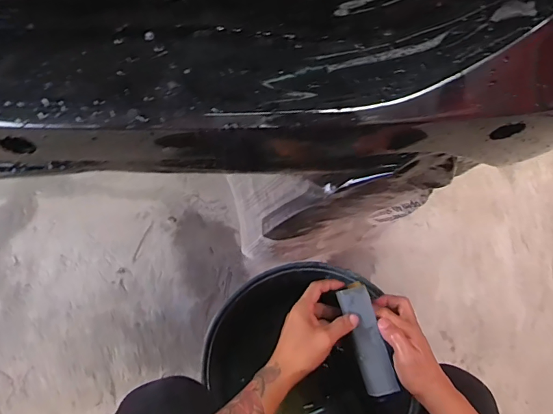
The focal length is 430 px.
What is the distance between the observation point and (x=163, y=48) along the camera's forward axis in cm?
34.9

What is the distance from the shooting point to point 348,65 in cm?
34.5

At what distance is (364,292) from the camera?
22.12 inches

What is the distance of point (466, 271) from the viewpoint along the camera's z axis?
3.304 ft

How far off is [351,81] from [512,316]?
86.1 cm

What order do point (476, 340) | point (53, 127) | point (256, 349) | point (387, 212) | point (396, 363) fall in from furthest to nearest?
point (476, 340)
point (256, 349)
point (387, 212)
point (396, 363)
point (53, 127)

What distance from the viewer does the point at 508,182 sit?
1112 mm

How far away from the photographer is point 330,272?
663mm

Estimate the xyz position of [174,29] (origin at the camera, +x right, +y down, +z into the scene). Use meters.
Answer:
(-0.084, -0.147, 0.350)

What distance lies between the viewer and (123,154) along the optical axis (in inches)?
14.59

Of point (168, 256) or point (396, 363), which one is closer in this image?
point (396, 363)

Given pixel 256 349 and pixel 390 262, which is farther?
pixel 390 262

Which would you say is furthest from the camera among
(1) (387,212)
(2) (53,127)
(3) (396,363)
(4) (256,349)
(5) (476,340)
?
(5) (476,340)

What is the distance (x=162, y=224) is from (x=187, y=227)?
6.1 centimetres

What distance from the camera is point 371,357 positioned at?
55.2 centimetres

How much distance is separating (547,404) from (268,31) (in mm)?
954

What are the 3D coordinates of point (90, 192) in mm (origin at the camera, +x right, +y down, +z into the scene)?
(-469, -35, 1073)

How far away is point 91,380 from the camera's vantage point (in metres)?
0.864

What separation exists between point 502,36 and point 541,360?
861 mm

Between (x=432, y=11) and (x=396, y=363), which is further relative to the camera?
(x=396, y=363)

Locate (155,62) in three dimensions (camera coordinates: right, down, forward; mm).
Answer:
(-98, -117, 345)

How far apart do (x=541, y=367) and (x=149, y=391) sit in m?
0.841

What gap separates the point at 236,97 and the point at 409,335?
383 mm
